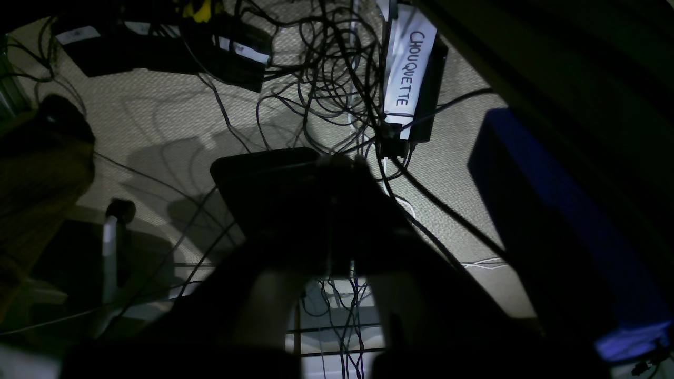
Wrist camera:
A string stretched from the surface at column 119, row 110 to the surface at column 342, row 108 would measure 668 millimeters.
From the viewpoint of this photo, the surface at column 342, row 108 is 866 millimeters away.
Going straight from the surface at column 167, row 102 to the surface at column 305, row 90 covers 409 millimeters.
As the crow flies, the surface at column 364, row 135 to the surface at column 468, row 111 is 347 millimeters.
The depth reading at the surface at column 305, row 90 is 835 millimeters.
